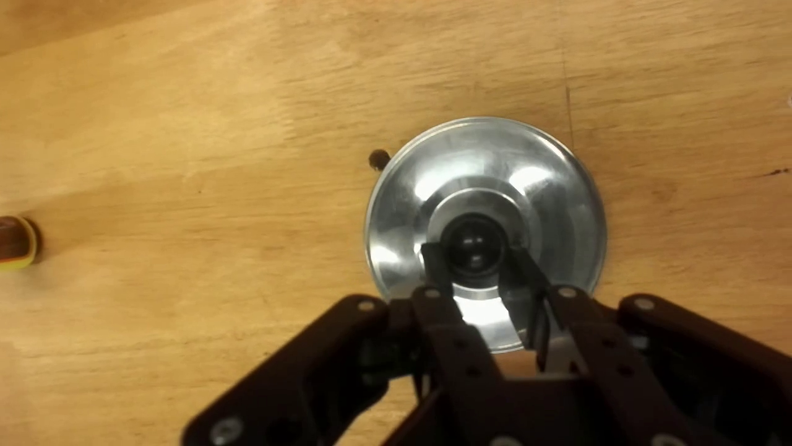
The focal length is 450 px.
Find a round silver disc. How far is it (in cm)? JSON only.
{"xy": [485, 166], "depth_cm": 17.2}
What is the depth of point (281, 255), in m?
0.215
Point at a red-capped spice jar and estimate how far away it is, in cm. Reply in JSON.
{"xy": [20, 243], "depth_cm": 23.5}
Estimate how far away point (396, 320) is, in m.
0.123
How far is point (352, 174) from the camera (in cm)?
20.4
